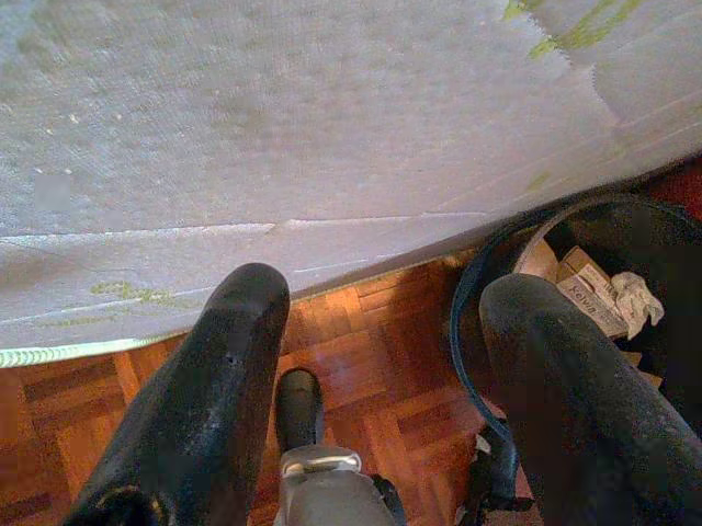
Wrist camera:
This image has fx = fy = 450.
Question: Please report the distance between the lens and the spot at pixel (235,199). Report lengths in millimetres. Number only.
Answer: 151

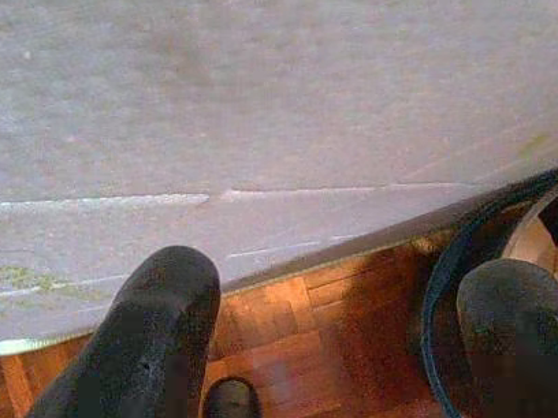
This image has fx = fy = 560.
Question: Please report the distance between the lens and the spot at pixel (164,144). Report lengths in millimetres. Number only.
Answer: 136

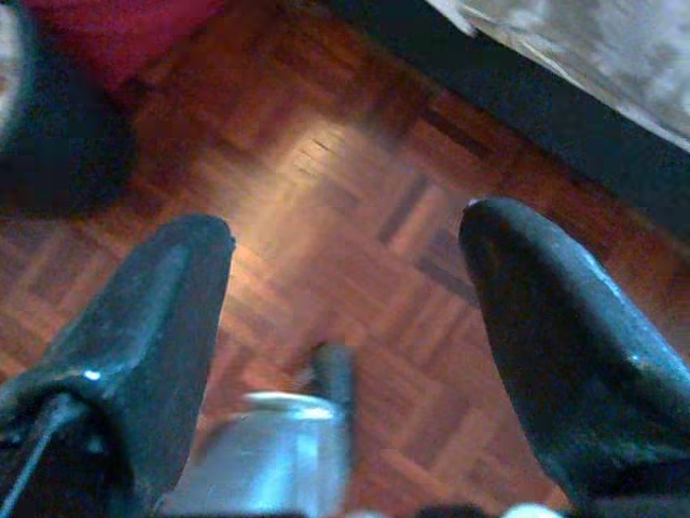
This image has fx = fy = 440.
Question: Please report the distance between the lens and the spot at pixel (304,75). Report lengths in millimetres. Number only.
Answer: 691

